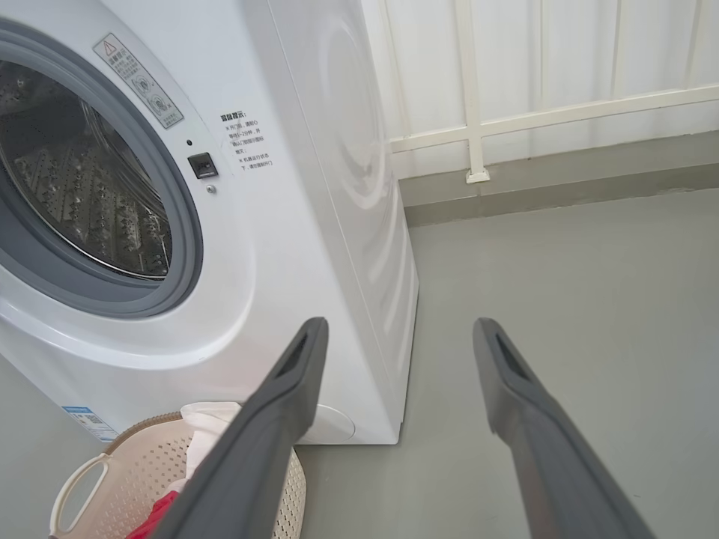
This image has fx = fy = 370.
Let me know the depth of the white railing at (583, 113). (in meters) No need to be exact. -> From the viewpoint of this photo, the white railing at (583, 113) is 0.99 m away.
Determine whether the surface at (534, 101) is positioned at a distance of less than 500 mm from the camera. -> no
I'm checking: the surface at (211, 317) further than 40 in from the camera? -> no
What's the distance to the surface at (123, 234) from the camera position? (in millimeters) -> From the viewpoint of this photo, the surface at (123, 234) is 641 mm away.
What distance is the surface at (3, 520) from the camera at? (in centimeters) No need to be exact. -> The distance from the camera to the surface at (3, 520) is 65 cm.
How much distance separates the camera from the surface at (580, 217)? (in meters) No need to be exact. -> The distance between the lens and the surface at (580, 217) is 0.92 m.
